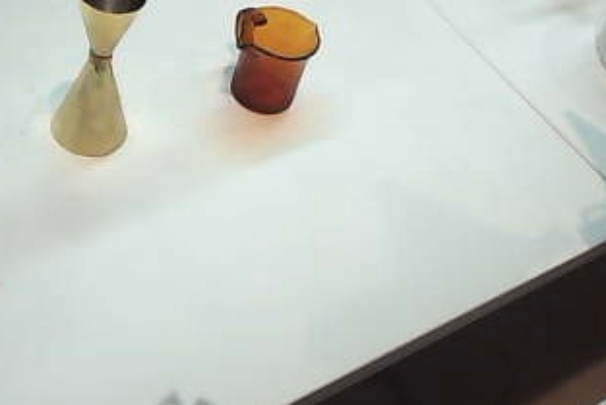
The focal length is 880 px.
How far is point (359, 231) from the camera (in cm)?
60.6
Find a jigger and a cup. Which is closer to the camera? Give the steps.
Jigger: pixel (90, 126), depth ≈ 59.1 cm
Cup: pixel (275, 39), depth ≈ 65.7 cm
Compare the depths: 59.1 < 65.7
Closer to the camera: jigger
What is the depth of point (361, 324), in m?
0.553
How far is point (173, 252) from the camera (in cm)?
55.9
